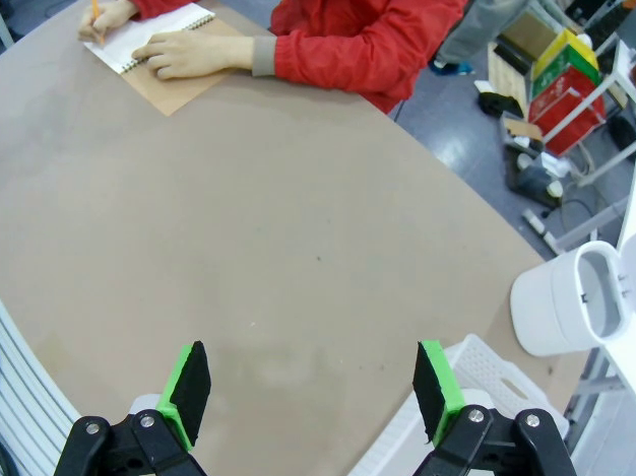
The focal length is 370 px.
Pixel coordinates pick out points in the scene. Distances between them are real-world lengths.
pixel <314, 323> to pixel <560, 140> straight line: 204 cm
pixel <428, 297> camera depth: 46 cm
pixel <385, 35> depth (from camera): 51 cm
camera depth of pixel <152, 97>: 49 cm
